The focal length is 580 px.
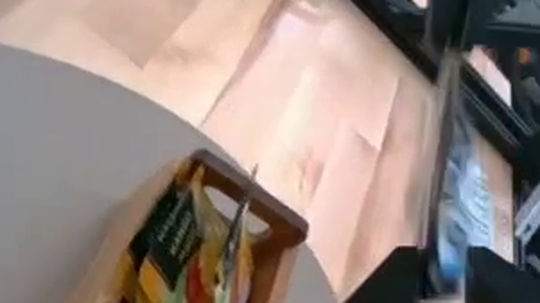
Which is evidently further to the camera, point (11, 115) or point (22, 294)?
point (11, 115)

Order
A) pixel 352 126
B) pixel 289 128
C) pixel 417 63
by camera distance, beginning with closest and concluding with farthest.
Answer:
pixel 289 128 < pixel 352 126 < pixel 417 63

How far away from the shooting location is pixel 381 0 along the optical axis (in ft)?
1.929

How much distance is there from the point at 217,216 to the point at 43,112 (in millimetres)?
108

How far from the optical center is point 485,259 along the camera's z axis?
0.092 m

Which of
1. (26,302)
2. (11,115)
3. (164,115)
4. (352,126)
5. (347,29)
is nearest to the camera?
(26,302)

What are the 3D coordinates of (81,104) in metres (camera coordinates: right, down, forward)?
(-0.096, -0.024, 0.333)

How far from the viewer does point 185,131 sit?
0.367 metres

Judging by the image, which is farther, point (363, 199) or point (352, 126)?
point (352, 126)

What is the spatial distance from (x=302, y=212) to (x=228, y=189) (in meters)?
0.123

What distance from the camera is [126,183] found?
12.80 inches

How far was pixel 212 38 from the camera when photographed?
428 mm

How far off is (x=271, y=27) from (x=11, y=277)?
284mm

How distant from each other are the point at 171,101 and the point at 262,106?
7.5 cm

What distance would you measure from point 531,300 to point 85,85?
302 mm

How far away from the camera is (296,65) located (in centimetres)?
47.8

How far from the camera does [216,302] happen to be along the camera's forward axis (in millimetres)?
257

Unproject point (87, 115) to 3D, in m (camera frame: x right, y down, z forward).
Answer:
(-0.093, -0.018, 0.331)

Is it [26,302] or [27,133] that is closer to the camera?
[26,302]

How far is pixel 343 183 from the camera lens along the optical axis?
0.440 m

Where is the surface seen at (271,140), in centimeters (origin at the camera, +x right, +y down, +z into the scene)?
(0.3, -0.7, 41.3)

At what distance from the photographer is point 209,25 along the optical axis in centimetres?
43.2

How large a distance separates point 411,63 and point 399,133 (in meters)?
0.120
